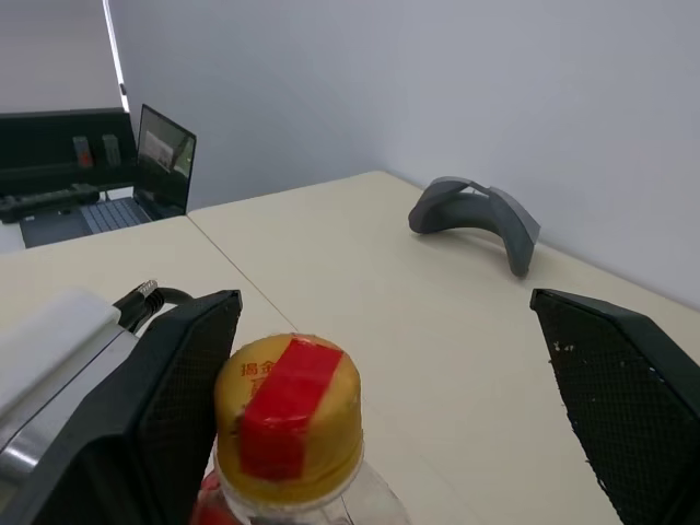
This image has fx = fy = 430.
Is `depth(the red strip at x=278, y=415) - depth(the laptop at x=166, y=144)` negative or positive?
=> negative
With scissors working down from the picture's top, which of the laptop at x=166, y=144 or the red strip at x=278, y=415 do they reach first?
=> the laptop
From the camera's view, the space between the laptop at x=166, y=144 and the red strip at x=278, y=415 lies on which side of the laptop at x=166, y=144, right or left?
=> right
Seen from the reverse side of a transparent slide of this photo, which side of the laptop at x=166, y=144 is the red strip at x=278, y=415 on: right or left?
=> left
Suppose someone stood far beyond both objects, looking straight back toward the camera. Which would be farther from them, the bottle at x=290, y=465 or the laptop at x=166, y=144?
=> the bottle
